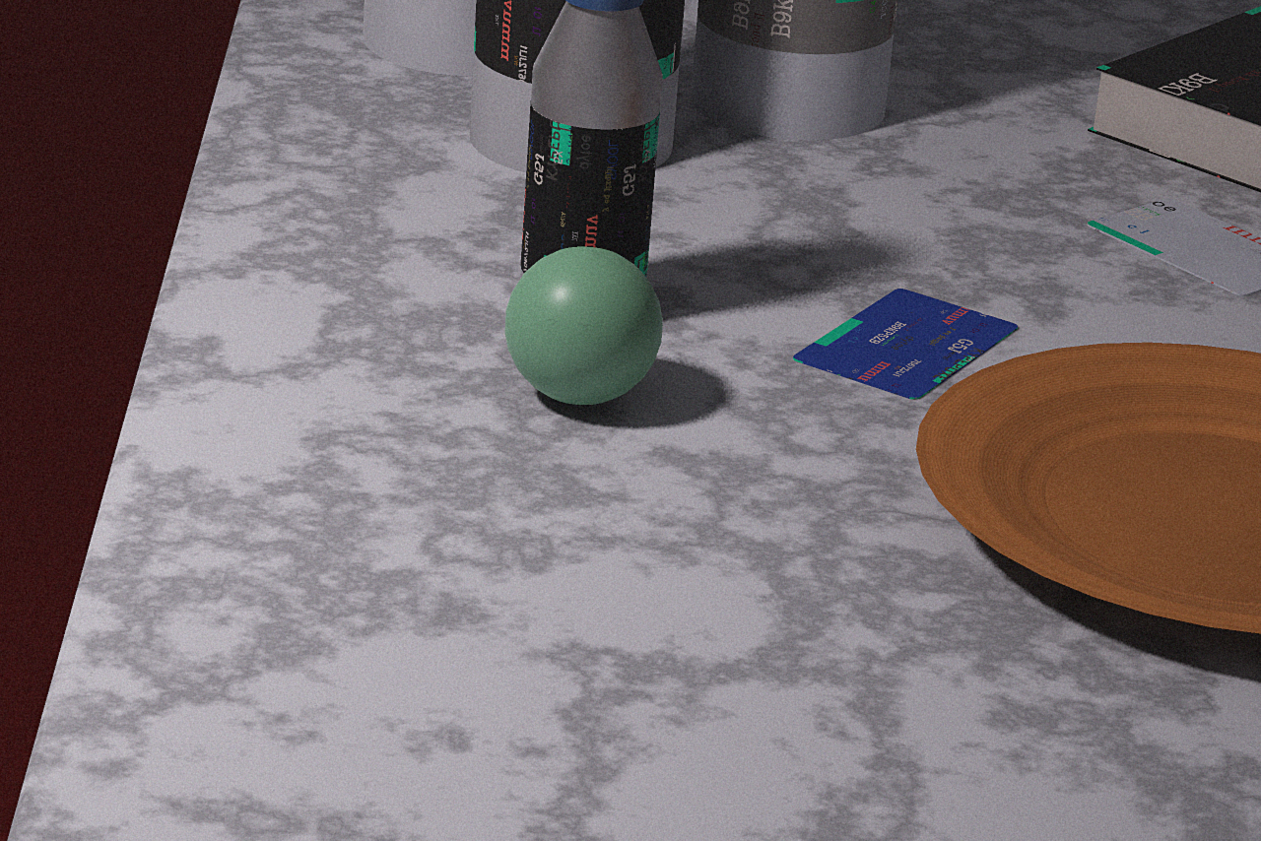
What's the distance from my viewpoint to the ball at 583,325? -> 1.14m
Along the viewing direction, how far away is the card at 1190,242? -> 1.35m
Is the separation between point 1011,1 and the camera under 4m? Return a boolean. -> True
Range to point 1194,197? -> 1.40m
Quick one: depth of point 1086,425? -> 1.17m
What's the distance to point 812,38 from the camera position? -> 1.40m
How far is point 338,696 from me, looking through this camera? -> 0.98m
